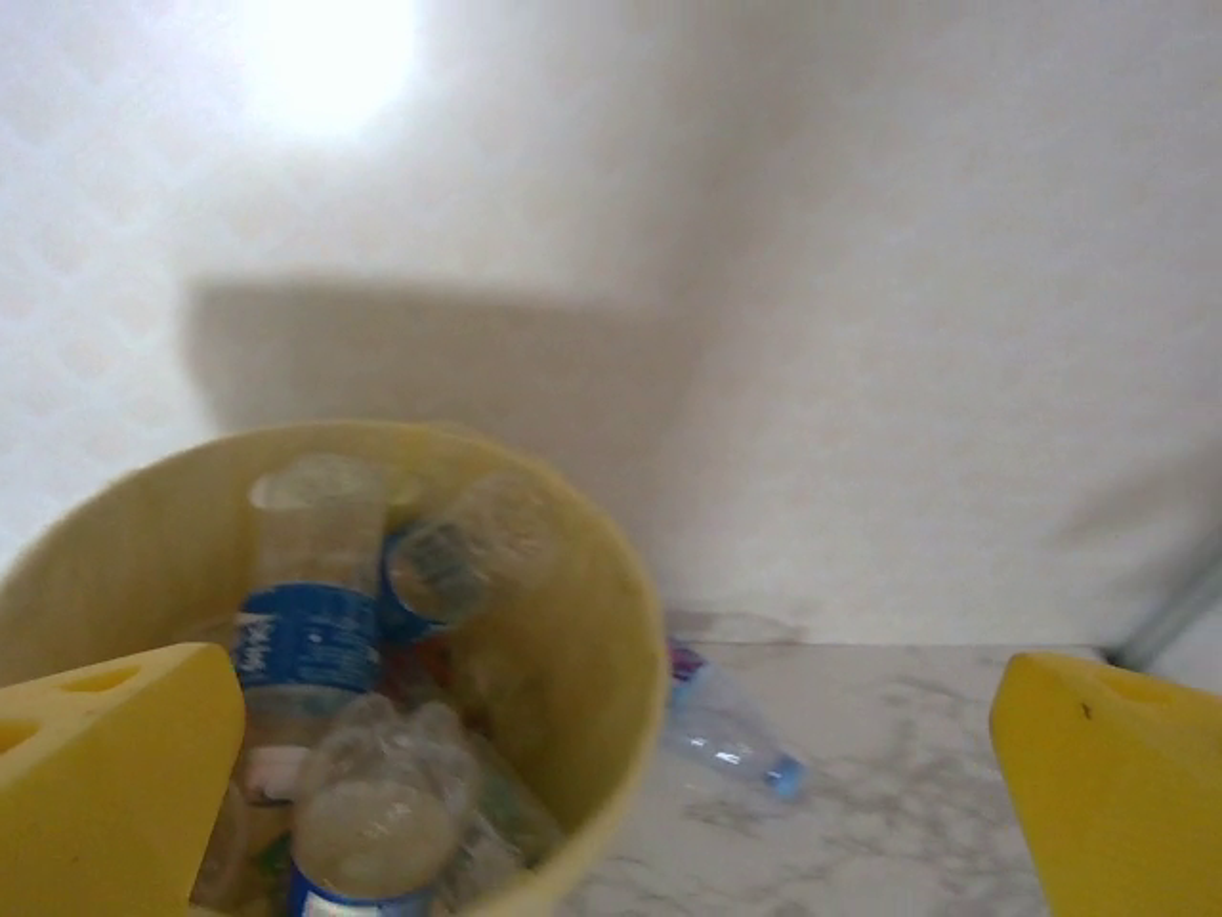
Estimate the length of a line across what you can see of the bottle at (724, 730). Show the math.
Actual size ≈ 6.7 cm
Edges: (704, 762), (748, 697)
Size in pixels = sqrt((748 - 704)^2 + (762 - 697)^2) = 78 px
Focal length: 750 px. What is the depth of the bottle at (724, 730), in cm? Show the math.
Distance from the camera = focal length * actual size / size in pixels = 750 * 6.7 / 78 = 64.4 cm
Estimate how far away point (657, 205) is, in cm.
43.8
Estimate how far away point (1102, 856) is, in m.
0.07
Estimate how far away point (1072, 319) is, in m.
0.55
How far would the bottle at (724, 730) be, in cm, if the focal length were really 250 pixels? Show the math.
Distance from the camera = focal length * actual size / size in pixels = 250 * 6.7 / 78 = 21.5 cm
